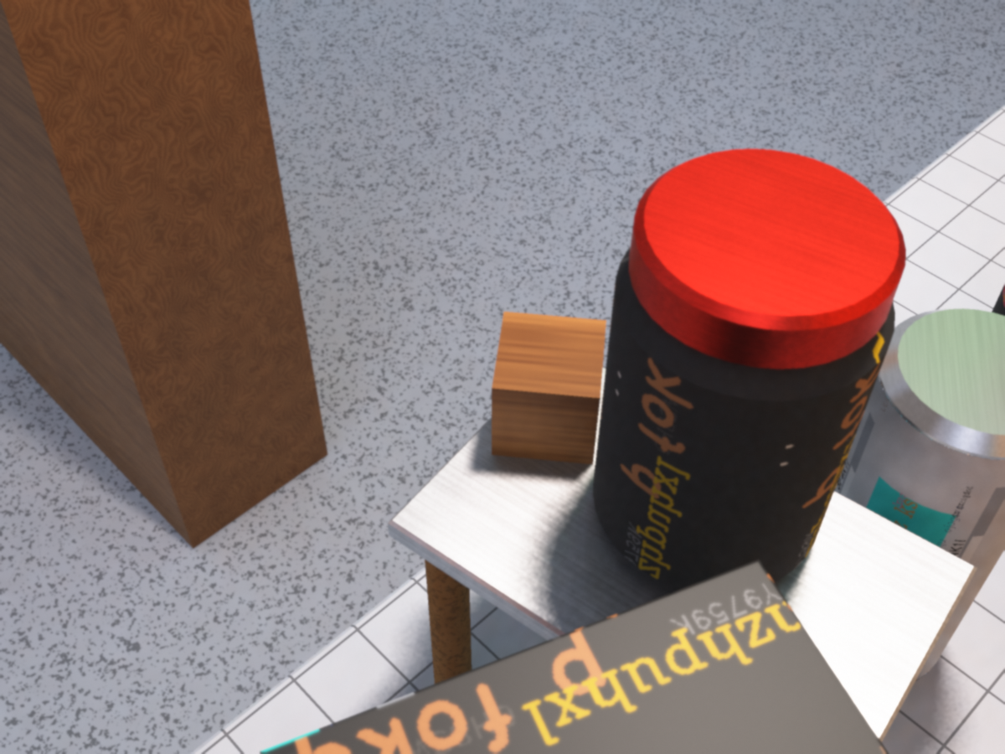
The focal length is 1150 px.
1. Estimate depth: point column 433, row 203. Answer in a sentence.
From the lens, point column 433, row 203 is about 68.0 in away.
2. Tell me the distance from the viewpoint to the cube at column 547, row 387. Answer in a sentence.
The distance from the camera to the cube at column 547, row 387 is 11.9 in.
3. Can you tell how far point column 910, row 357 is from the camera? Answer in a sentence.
The distance between the lens and point column 910, row 357 is 12.0 in.
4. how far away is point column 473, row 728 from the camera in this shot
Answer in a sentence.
Point column 473, row 728 is at a depth of 7.1 in.
